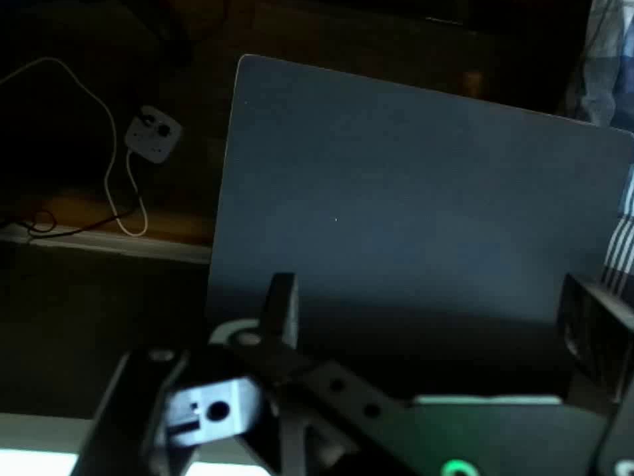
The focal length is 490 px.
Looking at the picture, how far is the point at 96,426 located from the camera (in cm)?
8.9

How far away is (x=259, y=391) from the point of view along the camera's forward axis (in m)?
0.112

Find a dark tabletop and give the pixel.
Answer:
[423, 191]

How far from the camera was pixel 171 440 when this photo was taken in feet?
0.311

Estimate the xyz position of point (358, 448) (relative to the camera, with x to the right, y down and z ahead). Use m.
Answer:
(0.007, 0.034, 0.078)

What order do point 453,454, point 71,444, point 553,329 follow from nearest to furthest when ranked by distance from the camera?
point 453,454 → point 71,444 → point 553,329

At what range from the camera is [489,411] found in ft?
0.305

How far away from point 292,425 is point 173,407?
24mm

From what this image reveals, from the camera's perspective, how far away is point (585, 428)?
0.087m

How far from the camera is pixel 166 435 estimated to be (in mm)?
89

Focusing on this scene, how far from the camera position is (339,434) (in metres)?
0.082

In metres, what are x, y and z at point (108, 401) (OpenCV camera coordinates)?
(-0.039, 0.031, 0.094)

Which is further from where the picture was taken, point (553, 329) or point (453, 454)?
point (553, 329)

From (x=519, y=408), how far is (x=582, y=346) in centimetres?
6.2

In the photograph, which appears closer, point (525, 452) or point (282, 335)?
point (525, 452)

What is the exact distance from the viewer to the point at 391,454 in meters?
0.072

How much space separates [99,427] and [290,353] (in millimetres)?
40

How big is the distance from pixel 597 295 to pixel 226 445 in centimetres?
35.1
